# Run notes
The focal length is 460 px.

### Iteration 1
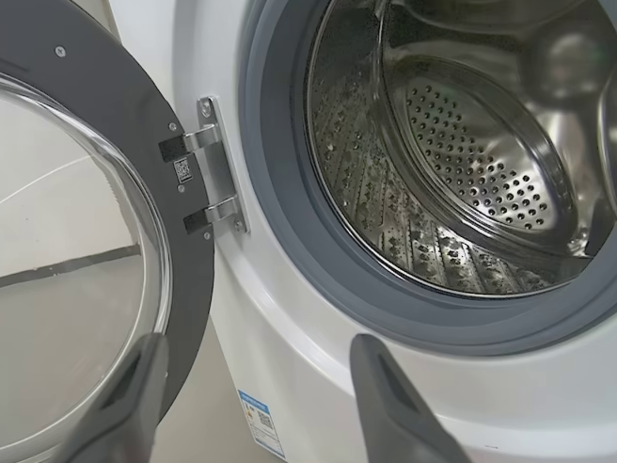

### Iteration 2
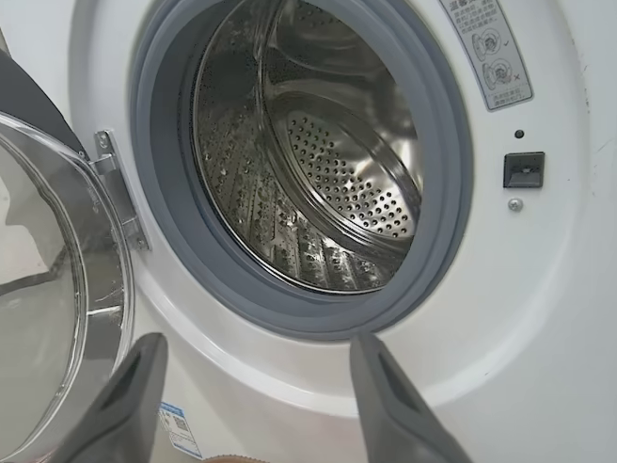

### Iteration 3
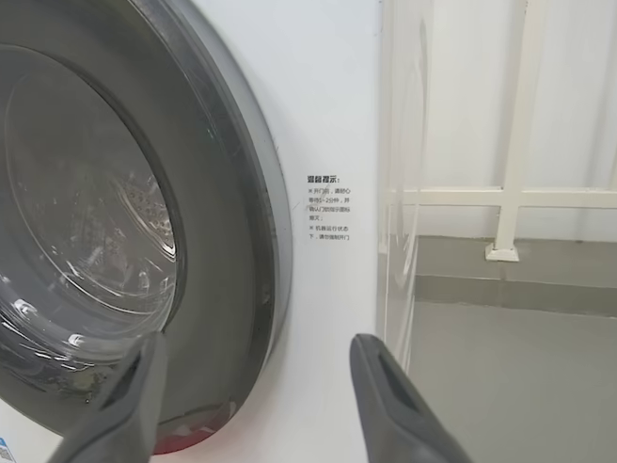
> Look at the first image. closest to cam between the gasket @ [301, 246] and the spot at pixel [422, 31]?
gasket @ [301, 246]
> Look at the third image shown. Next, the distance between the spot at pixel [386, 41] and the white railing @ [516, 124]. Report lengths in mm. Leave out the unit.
762
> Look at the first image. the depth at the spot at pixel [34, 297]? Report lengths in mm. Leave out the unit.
337
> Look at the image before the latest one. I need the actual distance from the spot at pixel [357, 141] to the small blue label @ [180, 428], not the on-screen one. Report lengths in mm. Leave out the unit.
471
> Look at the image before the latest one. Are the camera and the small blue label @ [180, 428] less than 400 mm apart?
no
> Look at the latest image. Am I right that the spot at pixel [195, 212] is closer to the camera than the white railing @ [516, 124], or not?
yes
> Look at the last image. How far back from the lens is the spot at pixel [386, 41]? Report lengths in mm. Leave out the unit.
284
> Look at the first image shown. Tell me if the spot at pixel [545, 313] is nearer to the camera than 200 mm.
no
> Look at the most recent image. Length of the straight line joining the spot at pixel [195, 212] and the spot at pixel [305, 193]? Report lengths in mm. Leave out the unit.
76
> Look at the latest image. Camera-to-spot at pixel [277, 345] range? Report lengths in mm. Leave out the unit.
363
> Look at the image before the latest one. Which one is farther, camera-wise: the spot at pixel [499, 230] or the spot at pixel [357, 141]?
spot at pixel [357, 141]
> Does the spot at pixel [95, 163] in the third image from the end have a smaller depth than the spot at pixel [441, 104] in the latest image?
yes
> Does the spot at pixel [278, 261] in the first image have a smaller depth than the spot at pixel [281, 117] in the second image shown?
yes
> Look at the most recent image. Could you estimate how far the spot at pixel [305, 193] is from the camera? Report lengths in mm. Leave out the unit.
316
